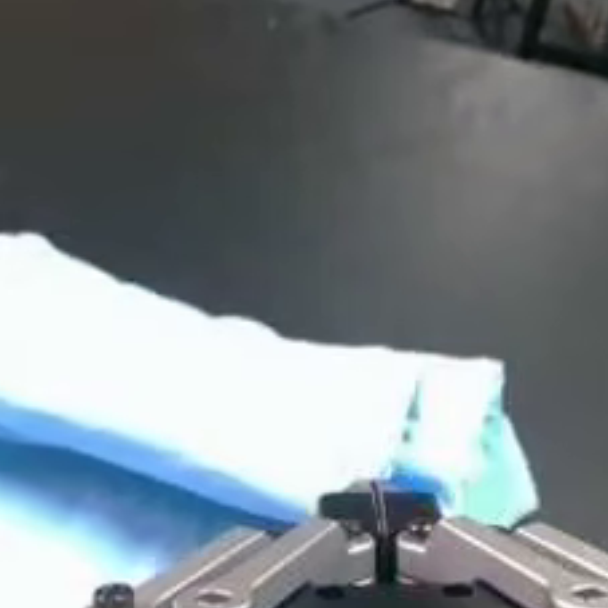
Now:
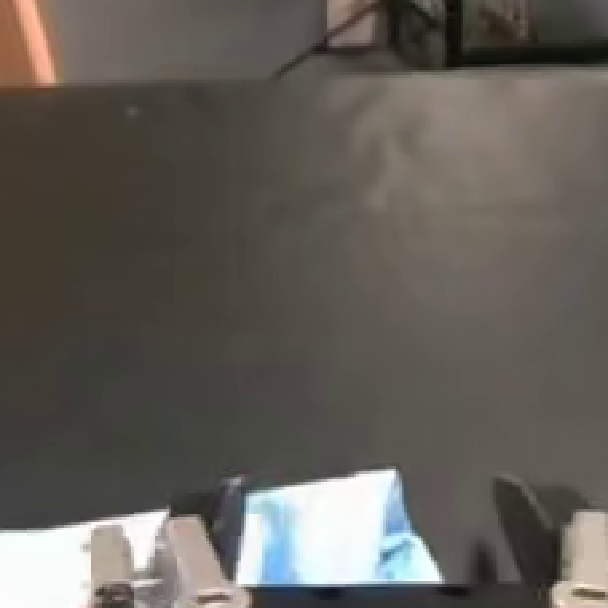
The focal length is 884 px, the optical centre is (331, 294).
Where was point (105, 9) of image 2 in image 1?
out of view
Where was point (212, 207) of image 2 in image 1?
[330, 125]
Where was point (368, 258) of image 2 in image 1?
[447, 201]
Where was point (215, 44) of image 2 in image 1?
out of view
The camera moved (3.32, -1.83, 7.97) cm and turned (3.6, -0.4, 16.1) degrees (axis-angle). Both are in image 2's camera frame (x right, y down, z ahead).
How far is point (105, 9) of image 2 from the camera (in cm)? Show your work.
In image 1: out of view, so can't triangulate
Estimated depth ≈ 295.5 cm
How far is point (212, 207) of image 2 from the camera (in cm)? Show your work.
In image 1: (330, 125)
Lens distortion: small
Without the rotation = (330, 125) rotated by (-3.6, 0.4, -16.1) degrees = (297, 187)
Disparity in x = 297 - 212 = 85 px
Pixels from centre = 297 - 331 = -34 px
Depth = (focal length × move right - pixels from centre × move ahead) / disparity = (884 × 3.32 - (-34) × 7.97) / 85 = (2934.88 - (-270.98)) / 85 = 3205.86 / 85 = 37.7 cm
